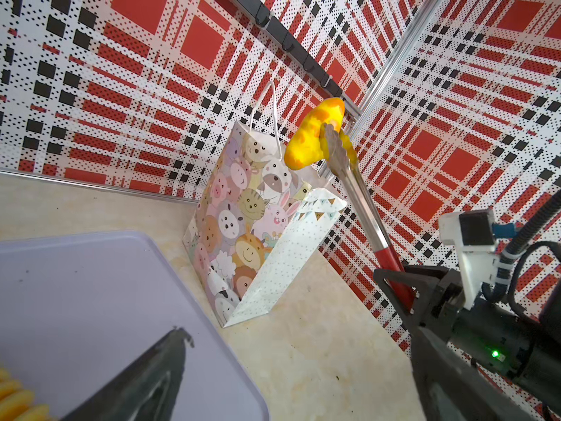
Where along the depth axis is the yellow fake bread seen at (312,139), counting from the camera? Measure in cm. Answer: 33.0
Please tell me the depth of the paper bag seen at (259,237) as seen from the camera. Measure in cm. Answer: 36.8
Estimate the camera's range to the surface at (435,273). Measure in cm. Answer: 27.3
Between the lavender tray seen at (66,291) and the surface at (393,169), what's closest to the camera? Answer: lavender tray seen at (66,291)
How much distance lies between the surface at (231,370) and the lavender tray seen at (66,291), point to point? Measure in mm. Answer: 239
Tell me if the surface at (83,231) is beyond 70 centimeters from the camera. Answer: no
